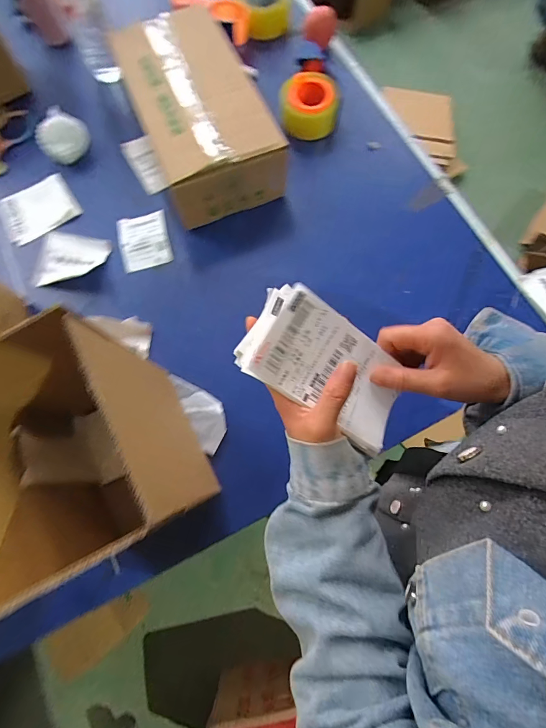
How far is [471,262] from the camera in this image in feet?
1.940

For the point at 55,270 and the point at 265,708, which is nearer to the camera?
the point at 55,270

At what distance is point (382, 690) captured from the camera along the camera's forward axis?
0.760 ft

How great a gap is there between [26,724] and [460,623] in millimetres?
1678

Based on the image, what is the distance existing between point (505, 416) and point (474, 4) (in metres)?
2.751

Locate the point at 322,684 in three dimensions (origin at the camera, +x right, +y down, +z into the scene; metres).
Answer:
(0.033, 0.217, 0.240)

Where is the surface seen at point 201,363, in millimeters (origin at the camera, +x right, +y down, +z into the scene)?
(-116, -1, 571)

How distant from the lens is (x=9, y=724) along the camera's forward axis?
1.132 meters

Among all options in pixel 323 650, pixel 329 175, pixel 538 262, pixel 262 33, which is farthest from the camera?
pixel 538 262

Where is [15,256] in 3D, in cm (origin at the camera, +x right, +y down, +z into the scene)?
(-44.8, -18.7, 61.8)

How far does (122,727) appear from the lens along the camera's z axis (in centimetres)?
100.7

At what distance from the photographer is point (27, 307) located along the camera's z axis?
0.593 m

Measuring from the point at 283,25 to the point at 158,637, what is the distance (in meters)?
1.603

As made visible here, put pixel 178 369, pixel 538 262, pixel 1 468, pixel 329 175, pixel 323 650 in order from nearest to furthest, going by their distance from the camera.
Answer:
pixel 323 650 → pixel 1 468 → pixel 178 369 → pixel 329 175 → pixel 538 262

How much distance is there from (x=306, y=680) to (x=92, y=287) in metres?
0.588

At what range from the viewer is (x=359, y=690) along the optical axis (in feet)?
0.760

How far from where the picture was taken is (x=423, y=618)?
0.695ft

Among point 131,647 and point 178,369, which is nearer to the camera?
point 178,369

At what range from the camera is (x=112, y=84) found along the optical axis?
717 millimetres

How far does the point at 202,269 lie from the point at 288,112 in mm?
327

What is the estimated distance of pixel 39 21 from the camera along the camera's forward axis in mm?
761

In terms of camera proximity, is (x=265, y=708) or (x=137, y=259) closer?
(x=137, y=259)

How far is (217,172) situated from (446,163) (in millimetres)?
1376
